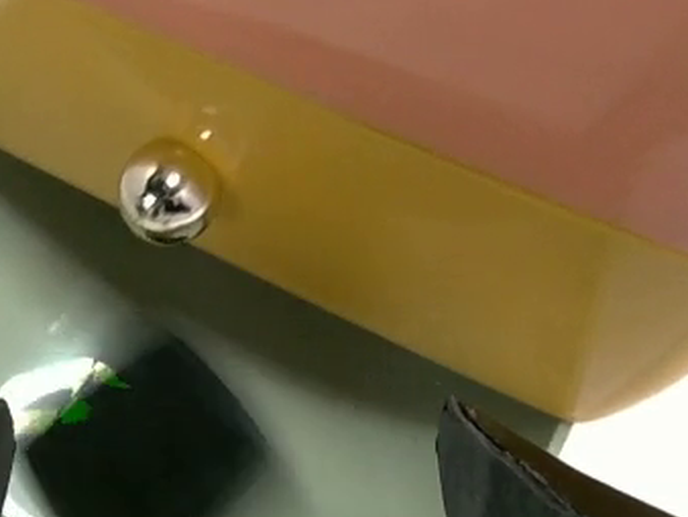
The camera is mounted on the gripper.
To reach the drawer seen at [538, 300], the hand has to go right.
